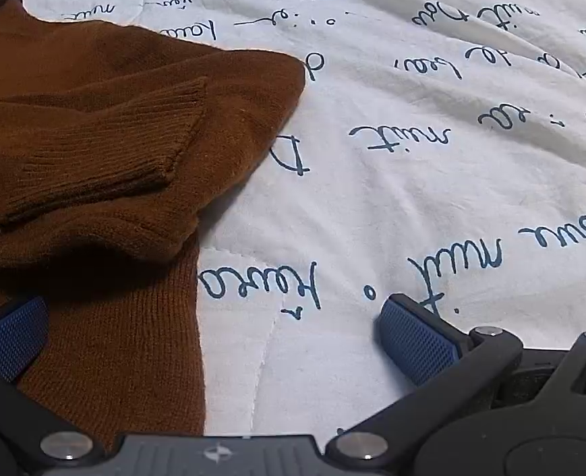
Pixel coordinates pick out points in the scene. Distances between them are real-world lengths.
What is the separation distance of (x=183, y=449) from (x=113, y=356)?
71 mm

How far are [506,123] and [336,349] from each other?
12.7cm

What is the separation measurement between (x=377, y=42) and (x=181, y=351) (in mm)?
210

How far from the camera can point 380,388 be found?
4.99 inches

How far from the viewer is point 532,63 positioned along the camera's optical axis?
0.750 ft

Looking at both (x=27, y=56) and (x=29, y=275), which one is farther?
(x=27, y=56)

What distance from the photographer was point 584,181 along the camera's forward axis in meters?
0.174

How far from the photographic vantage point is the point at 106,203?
5.32 inches

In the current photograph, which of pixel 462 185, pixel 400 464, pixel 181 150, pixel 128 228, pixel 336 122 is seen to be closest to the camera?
pixel 400 464

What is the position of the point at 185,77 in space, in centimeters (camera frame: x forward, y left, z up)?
(19.8, 4.4, 6.7)

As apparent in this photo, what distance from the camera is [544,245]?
0.514 feet

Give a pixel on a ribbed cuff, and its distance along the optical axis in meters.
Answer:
(155, 148), 0.147 meters

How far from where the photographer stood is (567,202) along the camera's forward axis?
169mm

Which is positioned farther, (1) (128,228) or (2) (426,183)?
(2) (426,183)

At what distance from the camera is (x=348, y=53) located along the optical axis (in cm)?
25.2

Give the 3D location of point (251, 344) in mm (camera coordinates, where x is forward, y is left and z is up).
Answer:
(139, 11, -30)

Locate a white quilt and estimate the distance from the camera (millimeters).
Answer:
(458, 108), 211 millimeters

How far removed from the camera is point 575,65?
24.1 centimetres

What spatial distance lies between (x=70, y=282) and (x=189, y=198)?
1.73 inches
